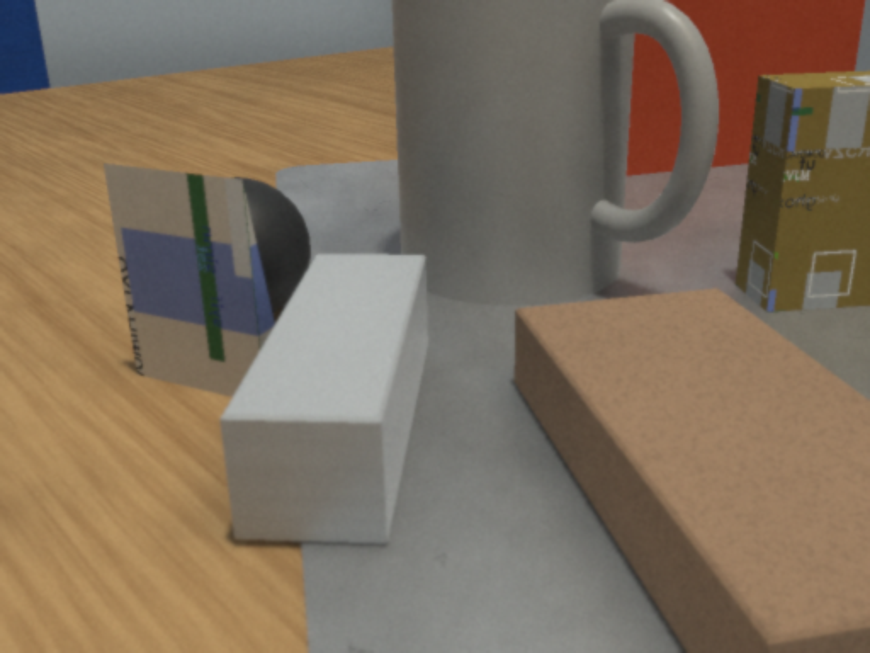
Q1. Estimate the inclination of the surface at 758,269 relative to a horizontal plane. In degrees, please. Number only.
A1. 90

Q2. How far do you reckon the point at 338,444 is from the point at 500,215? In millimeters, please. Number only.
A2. 129

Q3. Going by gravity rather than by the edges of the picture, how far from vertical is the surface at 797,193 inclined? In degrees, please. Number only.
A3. 0

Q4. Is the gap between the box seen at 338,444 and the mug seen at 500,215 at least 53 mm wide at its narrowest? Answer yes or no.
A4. no

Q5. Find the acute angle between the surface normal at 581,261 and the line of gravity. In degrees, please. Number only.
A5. 90

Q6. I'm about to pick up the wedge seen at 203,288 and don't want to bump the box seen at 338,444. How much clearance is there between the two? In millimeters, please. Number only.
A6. 5

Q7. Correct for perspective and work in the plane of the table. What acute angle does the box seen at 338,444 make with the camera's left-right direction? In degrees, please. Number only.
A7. 85

